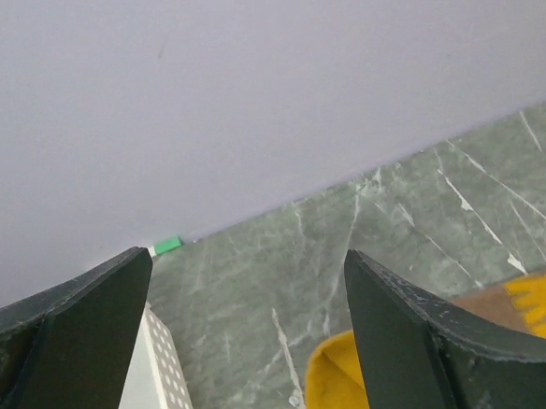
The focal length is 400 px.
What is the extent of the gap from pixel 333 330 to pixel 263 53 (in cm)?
25.1

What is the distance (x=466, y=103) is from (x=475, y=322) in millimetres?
425

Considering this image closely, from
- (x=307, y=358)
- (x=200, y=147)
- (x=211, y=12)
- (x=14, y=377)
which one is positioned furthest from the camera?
(x=200, y=147)

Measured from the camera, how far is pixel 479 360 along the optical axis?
0.061 metres

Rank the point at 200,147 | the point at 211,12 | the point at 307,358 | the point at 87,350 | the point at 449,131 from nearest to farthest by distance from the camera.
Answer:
the point at 87,350, the point at 211,12, the point at 307,358, the point at 200,147, the point at 449,131

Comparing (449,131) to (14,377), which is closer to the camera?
(14,377)

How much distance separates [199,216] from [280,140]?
12.7 cm

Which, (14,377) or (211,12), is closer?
(14,377)

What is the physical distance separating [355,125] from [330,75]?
7.1cm

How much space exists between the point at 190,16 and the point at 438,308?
11.36 inches

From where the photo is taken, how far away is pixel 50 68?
30.3cm

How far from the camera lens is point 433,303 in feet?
0.313

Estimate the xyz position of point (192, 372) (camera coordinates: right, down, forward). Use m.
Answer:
(-0.075, 0.156, 0.370)

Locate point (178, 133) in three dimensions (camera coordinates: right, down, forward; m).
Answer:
(-0.089, -0.066, 0.375)

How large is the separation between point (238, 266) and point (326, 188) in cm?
13.7

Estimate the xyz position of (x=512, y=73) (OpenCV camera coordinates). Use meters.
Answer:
(0.258, -0.141, 0.440)

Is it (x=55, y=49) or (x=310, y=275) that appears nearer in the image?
(x=55, y=49)

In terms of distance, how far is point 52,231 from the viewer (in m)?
0.414

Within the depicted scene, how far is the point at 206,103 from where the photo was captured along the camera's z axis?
1.185 feet

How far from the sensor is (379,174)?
0.464 m

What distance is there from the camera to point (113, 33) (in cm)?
29.8

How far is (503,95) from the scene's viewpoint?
45.8 centimetres

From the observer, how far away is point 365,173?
0.470 m
